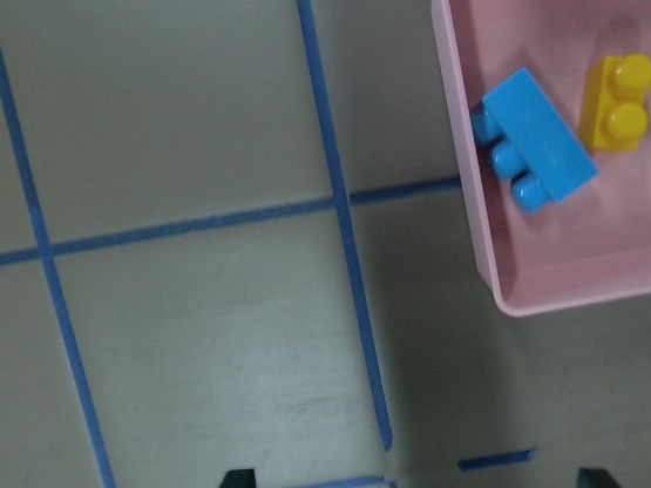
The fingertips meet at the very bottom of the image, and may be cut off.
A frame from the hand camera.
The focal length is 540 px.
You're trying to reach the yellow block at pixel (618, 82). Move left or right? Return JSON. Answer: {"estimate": "right"}
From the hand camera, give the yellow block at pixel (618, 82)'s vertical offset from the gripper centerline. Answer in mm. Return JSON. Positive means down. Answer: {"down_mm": -172}
